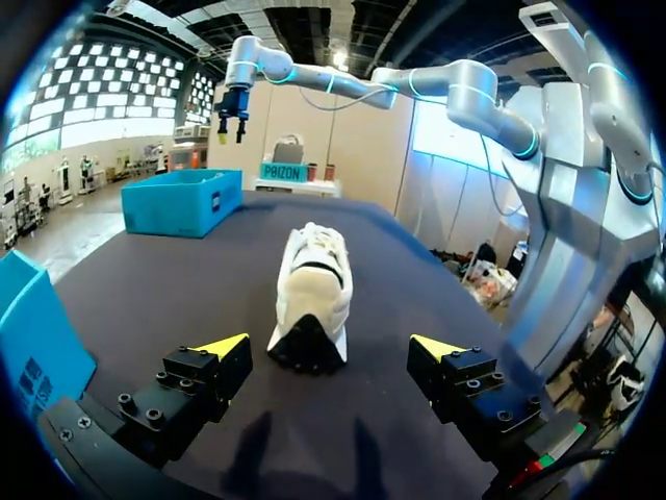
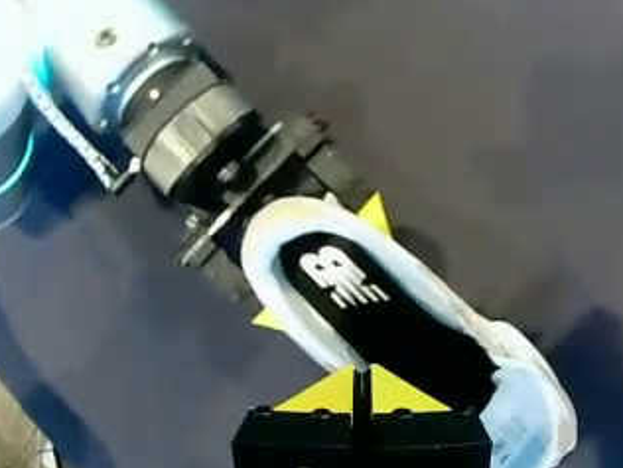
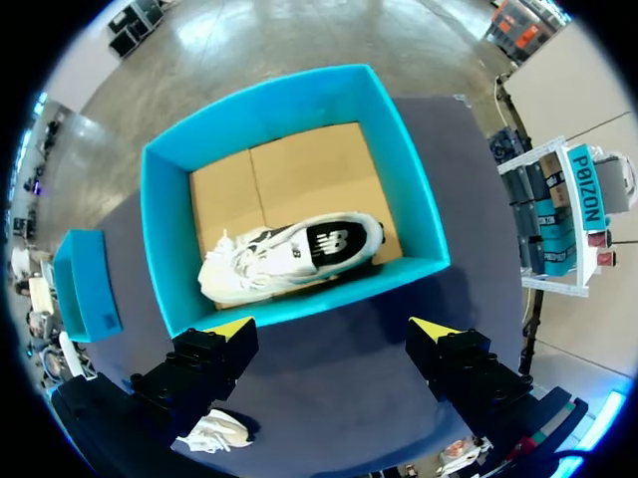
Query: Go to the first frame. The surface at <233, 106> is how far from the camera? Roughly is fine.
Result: Approximately 502 millimetres.
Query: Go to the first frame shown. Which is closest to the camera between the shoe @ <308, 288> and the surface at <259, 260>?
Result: That would be the shoe @ <308, 288>.
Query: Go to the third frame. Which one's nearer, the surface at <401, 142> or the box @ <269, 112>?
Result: The surface at <401, 142> is closer to the camera.
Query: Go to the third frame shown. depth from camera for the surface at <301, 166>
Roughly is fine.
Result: Looks like 347 millimetres.
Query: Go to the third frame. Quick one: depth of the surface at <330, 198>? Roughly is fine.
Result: That's 348 millimetres.
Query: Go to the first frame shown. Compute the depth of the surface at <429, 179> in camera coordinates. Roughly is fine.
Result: Roughly 2120 millimetres.
